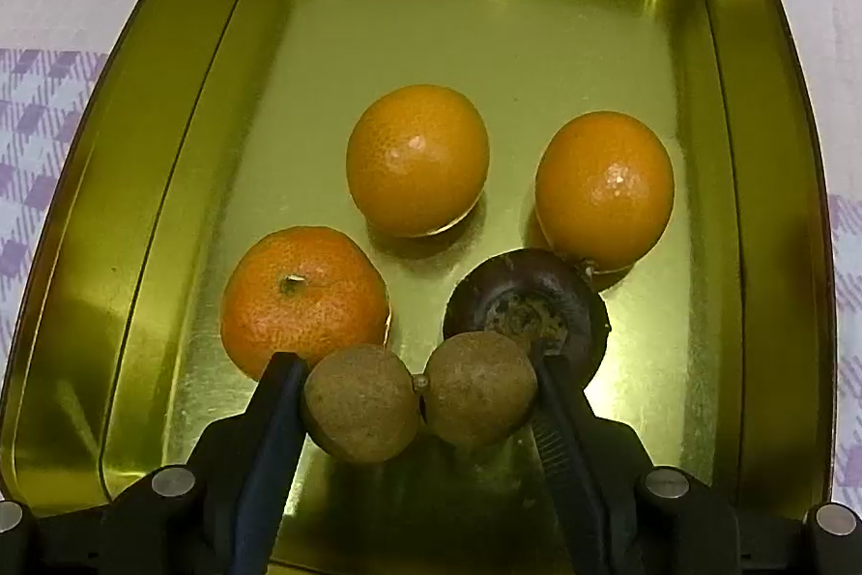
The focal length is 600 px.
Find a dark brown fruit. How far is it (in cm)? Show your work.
Position in the image: (524, 294)
Edge pixels: (461, 281), (608, 333)
Size in pixels = √((608 - 461)² + (333 - 281)²) = 156 px
True size ≈ 3.7 cm
Distance from the camera = focal length · true size / size in pixels = 600 · 3.7 / 156 = 14.2 cm
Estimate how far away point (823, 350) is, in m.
0.10
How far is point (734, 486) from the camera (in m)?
0.13
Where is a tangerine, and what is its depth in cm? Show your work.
Position in the image: (304, 294)
Edge pixels: (220, 322), (377, 271)
Size in pixels = √((377 - 220)² + (322 - 271)²) = 165 px
True size ≈ 3.8 cm
Distance from the camera = focal length · true size / size in pixels = 600 · 3.8 / 165 = 13.8 cm
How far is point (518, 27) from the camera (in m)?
0.19
